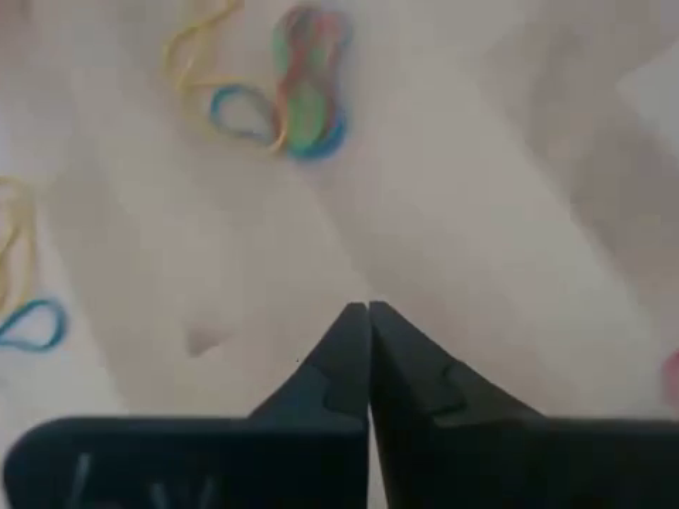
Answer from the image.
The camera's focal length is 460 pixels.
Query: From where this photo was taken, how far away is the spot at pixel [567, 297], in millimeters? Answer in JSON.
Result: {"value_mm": 202}
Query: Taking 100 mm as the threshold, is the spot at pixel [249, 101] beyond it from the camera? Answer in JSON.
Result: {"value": true}
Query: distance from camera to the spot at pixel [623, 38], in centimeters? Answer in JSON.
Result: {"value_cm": 21.2}
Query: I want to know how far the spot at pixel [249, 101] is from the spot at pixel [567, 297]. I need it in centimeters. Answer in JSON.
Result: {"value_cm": 18.2}
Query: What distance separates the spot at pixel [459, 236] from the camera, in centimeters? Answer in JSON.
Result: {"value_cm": 21.3}
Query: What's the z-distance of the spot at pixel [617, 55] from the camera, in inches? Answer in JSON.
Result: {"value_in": 8.3}
